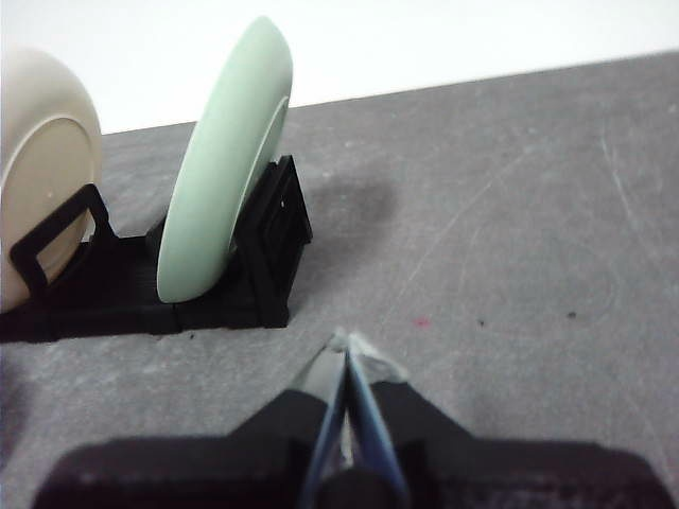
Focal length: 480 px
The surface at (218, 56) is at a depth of 74.1cm.
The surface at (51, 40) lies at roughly 74.3cm from the camera.
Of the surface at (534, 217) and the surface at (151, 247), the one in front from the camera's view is the surface at (151, 247).
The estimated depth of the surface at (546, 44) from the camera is 69.3cm.
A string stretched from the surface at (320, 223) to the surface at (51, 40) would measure 61.2cm.
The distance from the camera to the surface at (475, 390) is 25.7cm.
